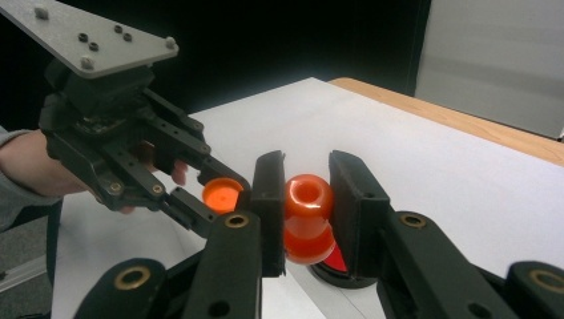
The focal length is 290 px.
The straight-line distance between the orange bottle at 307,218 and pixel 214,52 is 77 centimeters.
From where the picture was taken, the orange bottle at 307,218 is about 9 centimeters away.
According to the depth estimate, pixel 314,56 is 101 centimeters from the camera.
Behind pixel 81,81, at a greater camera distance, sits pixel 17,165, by 5 centimeters.
